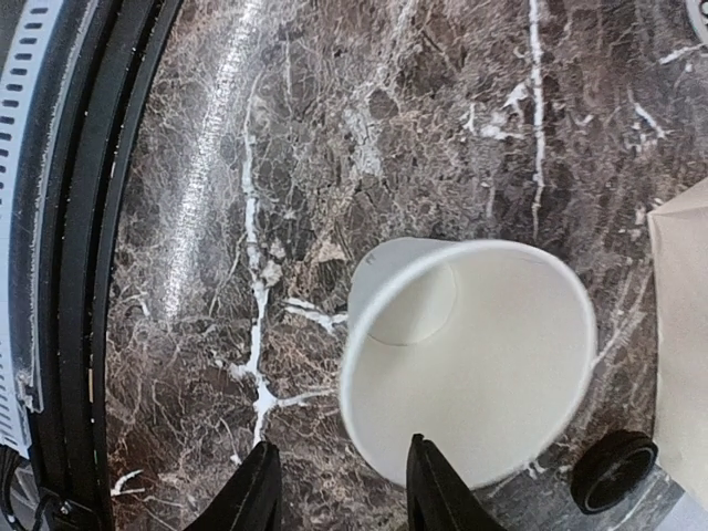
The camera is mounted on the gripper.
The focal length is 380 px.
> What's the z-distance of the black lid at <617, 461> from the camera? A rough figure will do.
The black lid at <617, 461> is at a depth of 23 cm.
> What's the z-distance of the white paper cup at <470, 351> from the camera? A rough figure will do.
The white paper cup at <470, 351> is at a depth of 16 cm.
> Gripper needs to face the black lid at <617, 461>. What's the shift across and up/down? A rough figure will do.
The alignment correction needed for the black lid at <617, 461> in the gripper's own frame is 23 cm right and 16 cm down.
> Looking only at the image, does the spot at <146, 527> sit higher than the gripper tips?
No.
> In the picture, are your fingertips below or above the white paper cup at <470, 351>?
The fingertips appear below the white paper cup at <470, 351> in the picture.
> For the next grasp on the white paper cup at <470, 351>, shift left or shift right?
To center on the white paper cup at <470, 351>, the arm must translate right.
